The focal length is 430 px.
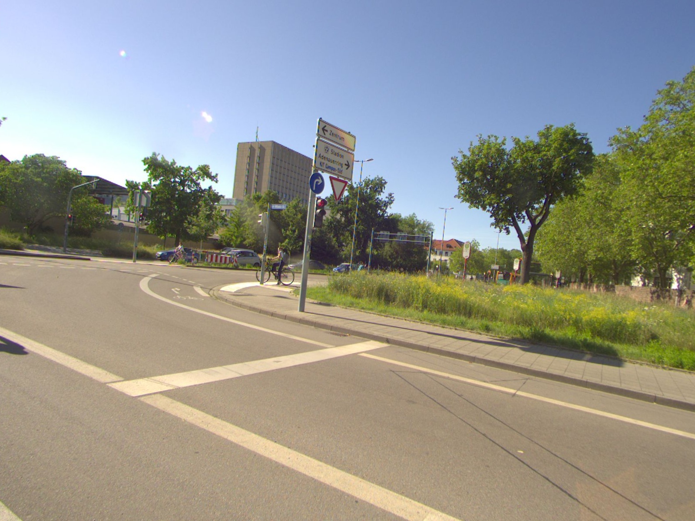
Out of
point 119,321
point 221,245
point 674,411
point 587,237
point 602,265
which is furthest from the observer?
point 221,245

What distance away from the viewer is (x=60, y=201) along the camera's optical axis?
38508 mm

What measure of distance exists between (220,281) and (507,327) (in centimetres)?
1243

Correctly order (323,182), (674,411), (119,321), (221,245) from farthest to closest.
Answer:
(221,245)
(323,182)
(119,321)
(674,411)

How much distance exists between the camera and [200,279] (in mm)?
18650

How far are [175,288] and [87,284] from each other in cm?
274

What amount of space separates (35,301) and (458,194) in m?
22.8

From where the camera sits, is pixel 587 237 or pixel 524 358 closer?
pixel 524 358

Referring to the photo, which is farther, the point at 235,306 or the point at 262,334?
the point at 235,306

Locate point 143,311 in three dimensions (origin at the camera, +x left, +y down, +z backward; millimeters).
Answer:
(4696, 1123, -9853)

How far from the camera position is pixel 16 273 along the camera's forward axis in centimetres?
1373

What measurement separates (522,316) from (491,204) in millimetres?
14596

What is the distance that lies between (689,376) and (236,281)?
16.4 m

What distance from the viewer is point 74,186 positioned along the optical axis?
39.4 m

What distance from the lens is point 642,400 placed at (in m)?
7.09

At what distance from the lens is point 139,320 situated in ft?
28.2

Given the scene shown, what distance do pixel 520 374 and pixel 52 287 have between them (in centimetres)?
1195

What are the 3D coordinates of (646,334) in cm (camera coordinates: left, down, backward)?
(-781, 186, -1110)

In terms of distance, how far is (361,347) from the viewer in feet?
28.6

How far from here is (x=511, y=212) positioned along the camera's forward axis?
26074mm

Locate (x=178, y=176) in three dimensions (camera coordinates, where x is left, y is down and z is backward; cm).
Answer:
(2168, -1033, -5538)

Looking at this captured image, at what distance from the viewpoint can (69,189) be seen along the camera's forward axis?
127ft
